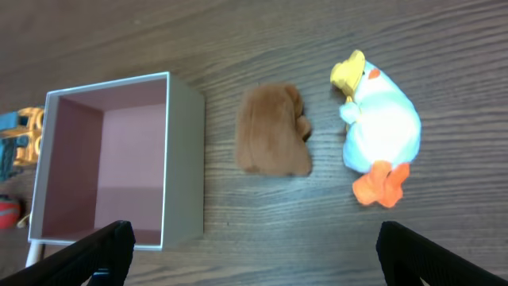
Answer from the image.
(1) What's the distance from my viewpoint to the duck @ (x=378, y=114)?
A: 0.09 m
B: 0.15 m
C: 0.24 m
Solution: C
(2) In this image, is the brown plush @ (x=272, y=125) less than 0.39 m from the tips of the fingers?
A: No
B: Yes
Solution: B
